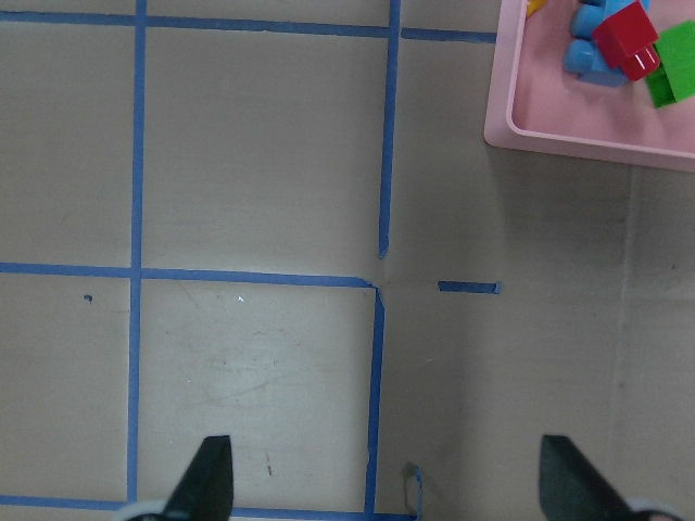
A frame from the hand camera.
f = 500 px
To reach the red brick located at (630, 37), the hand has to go right.
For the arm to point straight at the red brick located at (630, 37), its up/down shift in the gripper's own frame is 21.4 cm up.
